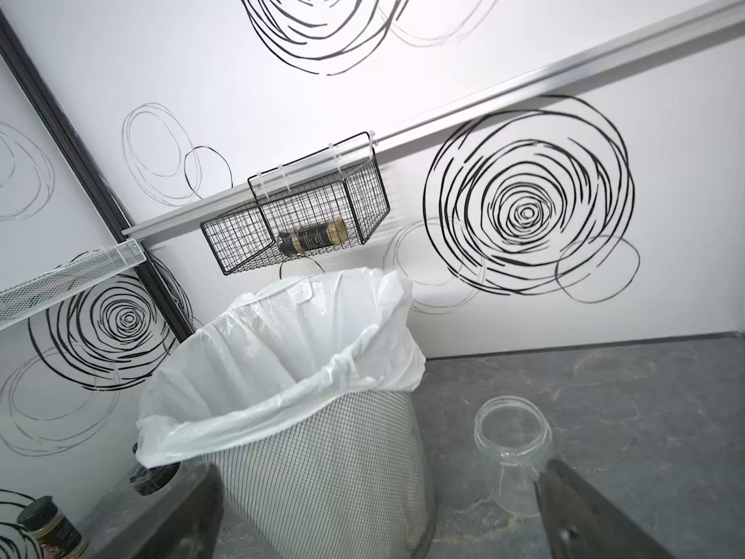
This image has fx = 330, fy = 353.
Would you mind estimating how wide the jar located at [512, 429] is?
Around 71 millimetres, I'd say.

